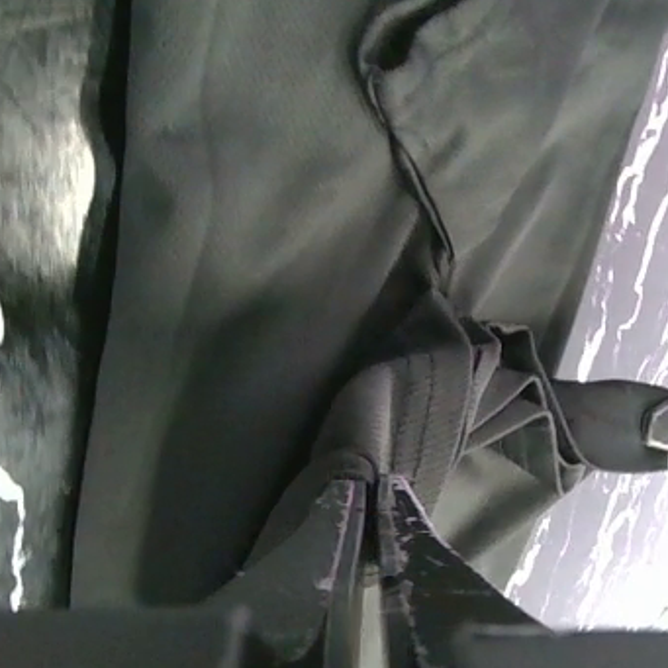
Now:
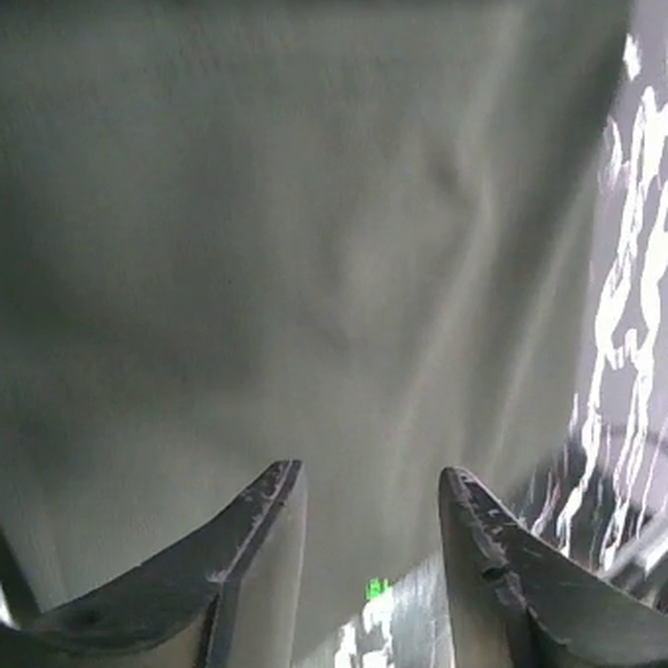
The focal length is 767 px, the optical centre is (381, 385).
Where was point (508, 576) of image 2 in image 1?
on the gripper
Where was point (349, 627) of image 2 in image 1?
out of view
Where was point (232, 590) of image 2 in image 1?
on the gripper
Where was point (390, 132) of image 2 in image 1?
out of view
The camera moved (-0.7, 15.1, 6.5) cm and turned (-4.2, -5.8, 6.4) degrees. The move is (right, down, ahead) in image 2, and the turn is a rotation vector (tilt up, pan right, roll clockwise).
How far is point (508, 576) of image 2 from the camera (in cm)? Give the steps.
In image 1: it moves with the camera, so can't triangulate
Estimated depth ≈ 9.1 cm
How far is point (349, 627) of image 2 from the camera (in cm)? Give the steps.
In image 1: out of view, so can't triangulate
Estimated depth ≈ 27.6 cm
